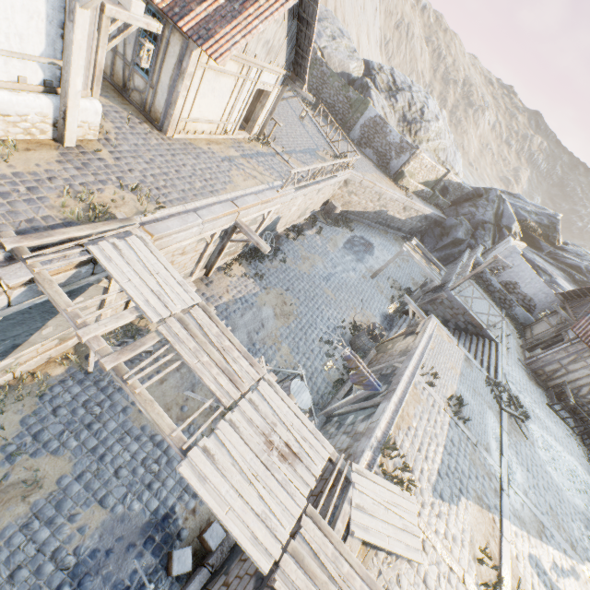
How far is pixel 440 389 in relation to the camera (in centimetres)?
1034

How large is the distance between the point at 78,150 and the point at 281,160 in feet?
30.1

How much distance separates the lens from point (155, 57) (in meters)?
8.91

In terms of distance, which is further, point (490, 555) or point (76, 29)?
point (490, 555)

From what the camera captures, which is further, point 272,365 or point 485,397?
point 485,397

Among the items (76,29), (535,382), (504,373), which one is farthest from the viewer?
(535,382)

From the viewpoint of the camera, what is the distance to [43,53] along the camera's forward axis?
236 inches

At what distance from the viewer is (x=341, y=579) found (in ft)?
15.7

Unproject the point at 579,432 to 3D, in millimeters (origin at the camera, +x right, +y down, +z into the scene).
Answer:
(14197, 6880, 14727)

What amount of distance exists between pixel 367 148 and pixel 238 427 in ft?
91.4

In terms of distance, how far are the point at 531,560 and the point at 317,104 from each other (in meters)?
31.4

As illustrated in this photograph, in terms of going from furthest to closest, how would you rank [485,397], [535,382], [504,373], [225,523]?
[535,382], [504,373], [485,397], [225,523]

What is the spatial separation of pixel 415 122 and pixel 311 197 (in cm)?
2249

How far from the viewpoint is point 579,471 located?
12.6 m

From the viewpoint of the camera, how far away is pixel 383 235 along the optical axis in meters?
26.6

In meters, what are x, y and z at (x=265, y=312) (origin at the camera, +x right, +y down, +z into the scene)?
(-1.26, 0.76, 12.43)

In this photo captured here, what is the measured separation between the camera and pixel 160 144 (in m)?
9.62

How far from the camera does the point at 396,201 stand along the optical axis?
24.8 m

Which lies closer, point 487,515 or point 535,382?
point 487,515

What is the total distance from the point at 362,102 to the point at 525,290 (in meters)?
19.9

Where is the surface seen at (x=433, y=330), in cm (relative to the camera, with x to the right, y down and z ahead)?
(601, 154, 1279)

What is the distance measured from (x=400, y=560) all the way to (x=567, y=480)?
416 inches

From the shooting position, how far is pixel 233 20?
8266 mm
